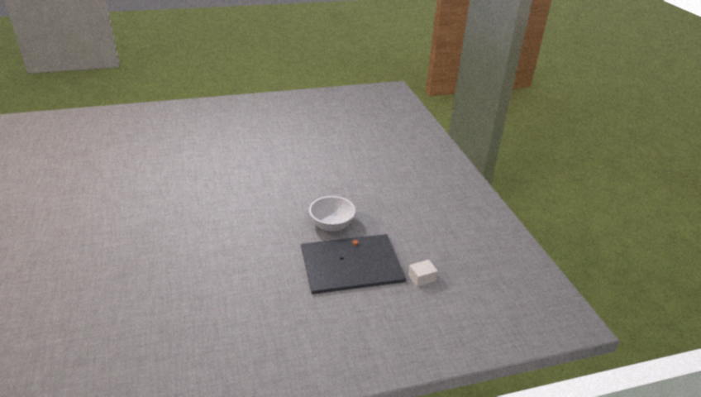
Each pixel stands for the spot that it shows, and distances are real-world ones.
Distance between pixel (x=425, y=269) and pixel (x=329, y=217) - 248 mm
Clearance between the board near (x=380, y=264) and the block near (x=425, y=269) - 10 mm
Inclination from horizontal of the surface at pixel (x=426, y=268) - 0°
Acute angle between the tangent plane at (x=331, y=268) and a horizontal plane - 0°
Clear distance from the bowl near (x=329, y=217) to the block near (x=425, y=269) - 157 mm
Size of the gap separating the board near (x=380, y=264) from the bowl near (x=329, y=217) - 21 mm
